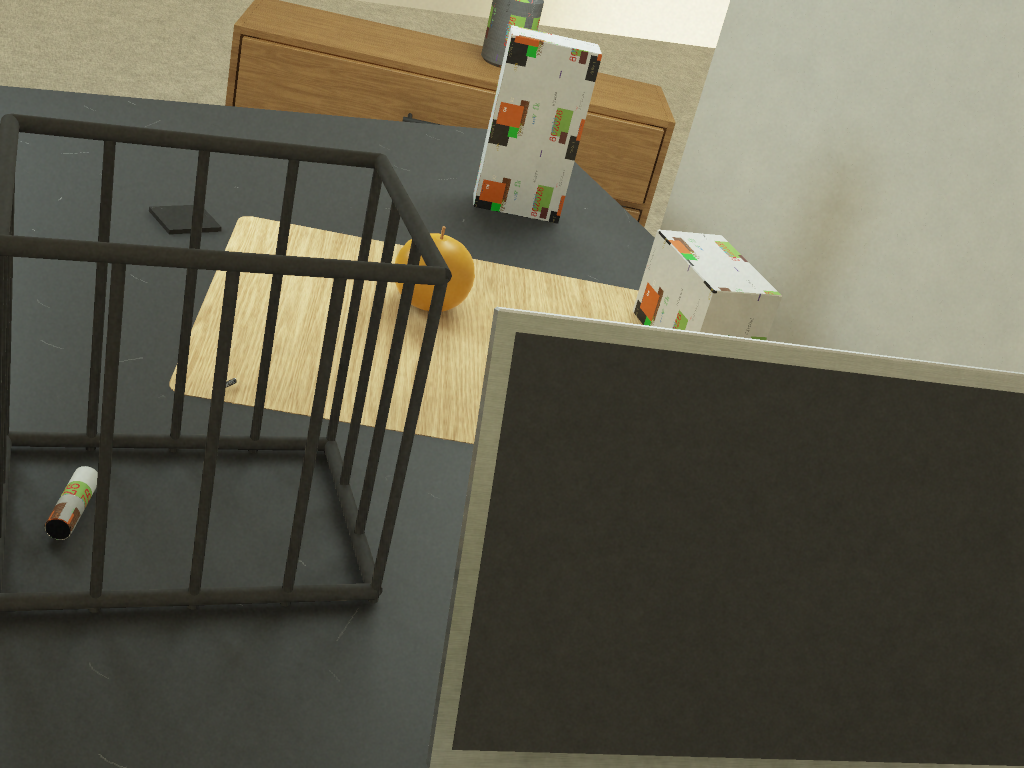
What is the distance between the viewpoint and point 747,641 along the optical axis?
57.1 centimetres

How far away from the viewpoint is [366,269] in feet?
1.775

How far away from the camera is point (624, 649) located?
557 mm

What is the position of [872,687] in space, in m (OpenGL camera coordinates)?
(0.177, -0.149, -0.592)

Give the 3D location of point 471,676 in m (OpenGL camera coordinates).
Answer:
(-0.018, -0.131, -0.541)

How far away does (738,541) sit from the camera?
55.9 cm

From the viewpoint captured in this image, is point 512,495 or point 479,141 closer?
point 512,495

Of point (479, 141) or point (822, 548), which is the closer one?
point (822, 548)

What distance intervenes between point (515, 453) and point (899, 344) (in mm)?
778

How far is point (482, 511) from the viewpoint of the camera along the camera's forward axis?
528mm

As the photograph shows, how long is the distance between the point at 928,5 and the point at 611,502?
0.827m

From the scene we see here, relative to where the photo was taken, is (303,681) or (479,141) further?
(479,141)

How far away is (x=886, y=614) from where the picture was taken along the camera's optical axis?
58.6cm

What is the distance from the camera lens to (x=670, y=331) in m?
0.532

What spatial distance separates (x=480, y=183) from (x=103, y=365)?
48.3 centimetres

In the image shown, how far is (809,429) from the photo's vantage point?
557 mm

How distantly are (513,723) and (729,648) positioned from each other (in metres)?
0.108
